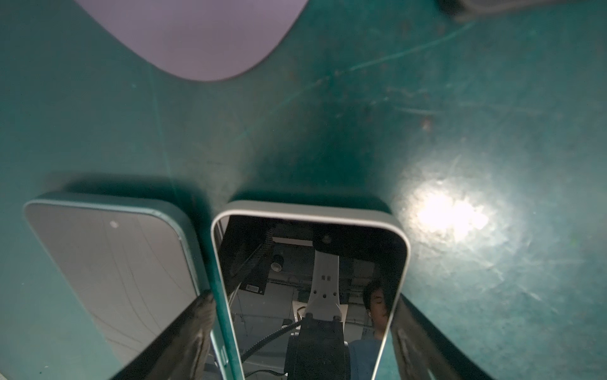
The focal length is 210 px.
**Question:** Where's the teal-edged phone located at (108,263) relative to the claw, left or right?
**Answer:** left

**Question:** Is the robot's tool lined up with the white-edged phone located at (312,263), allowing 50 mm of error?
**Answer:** yep

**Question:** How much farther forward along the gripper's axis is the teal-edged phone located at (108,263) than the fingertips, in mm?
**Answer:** 10 mm

